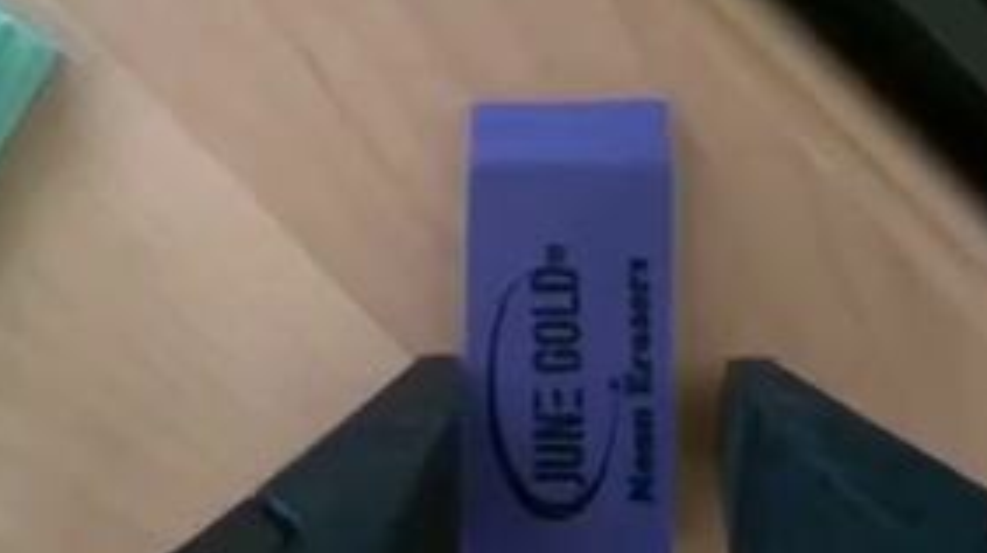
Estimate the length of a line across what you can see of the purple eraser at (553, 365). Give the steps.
Real size ≈ 1.6 cm
Edges: (467, 365), (670, 365)
Apparent size = 670 − 467 = 203 px
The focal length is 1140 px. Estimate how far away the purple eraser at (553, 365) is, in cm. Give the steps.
Distance from the camera = focal length × real size ÷ apparent size = 1140 × 1.6 ÷ 203 = 9.0 cm
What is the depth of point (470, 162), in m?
0.092
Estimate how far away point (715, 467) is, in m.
0.098
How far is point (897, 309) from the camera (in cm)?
10.0
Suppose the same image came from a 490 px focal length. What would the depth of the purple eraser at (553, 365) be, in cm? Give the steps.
Distance from the camera = focal length × real size ÷ apparent size = 490 × 1.6 ÷ 203 = 3.9 cm
